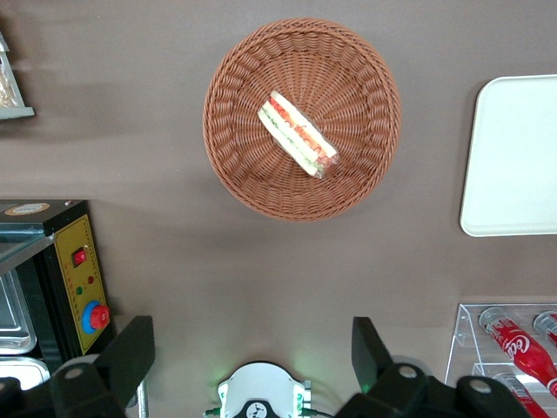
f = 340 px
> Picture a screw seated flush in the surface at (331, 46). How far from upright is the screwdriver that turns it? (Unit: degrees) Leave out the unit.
64
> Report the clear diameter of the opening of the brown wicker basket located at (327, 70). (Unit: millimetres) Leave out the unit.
272
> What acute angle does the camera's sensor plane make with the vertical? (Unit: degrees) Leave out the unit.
71
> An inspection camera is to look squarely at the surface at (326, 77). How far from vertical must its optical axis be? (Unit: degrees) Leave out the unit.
5
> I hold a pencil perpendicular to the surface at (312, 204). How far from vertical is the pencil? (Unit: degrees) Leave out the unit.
55
